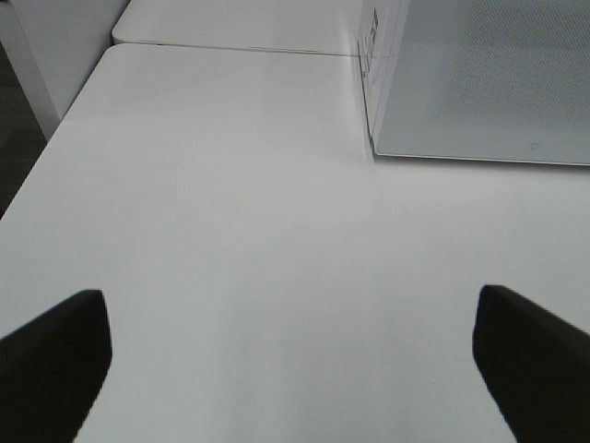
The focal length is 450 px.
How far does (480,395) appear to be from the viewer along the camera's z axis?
353mm

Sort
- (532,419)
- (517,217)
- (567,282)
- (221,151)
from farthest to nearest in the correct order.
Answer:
(221,151) > (517,217) > (567,282) > (532,419)

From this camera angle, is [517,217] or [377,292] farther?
[517,217]

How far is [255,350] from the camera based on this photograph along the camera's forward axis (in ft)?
1.222

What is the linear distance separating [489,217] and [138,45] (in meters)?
0.551

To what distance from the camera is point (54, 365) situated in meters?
0.095

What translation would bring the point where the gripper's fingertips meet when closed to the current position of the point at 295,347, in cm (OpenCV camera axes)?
(0.2, 8.8, 25.5)

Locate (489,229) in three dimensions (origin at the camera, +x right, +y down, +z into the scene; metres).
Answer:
(0.198, 0.028, 0.463)

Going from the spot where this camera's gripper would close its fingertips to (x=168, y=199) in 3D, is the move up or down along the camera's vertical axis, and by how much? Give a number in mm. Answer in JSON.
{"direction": "up", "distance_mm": 33}

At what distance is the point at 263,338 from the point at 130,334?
11.0 cm

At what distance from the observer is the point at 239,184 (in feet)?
1.646

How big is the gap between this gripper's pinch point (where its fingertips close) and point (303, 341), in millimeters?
272

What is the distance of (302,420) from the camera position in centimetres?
33.7

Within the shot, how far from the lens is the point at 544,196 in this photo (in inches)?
19.44

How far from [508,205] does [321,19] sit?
1.463 feet

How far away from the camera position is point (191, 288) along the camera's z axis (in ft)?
1.347

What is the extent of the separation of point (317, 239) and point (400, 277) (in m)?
0.087

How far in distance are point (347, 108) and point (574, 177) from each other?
274 mm

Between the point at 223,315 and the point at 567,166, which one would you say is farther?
the point at 567,166

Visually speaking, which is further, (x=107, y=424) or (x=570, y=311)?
(x=570, y=311)

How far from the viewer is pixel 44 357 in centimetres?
9.1

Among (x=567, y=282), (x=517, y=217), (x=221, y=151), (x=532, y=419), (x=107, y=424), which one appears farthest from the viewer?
(x=221, y=151)

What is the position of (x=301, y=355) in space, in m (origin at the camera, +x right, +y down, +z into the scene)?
(0.007, 0.125, 0.371)

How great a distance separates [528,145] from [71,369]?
0.515 meters

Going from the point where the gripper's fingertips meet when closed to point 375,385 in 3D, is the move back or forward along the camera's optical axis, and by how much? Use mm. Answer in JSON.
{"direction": "forward", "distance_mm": 235}

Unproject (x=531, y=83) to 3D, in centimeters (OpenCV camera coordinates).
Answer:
(23.3, -11.5, 44.9)

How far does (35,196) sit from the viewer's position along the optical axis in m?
0.483
